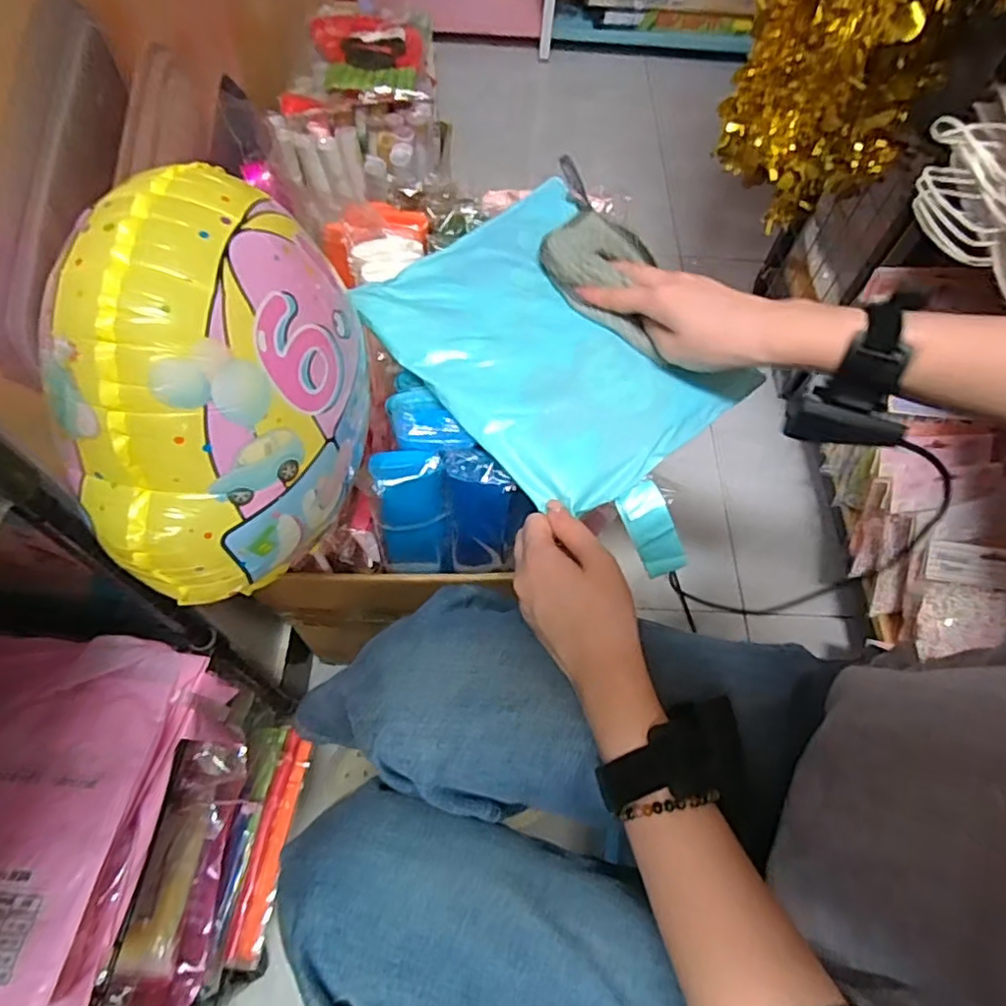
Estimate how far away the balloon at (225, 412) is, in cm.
31.1
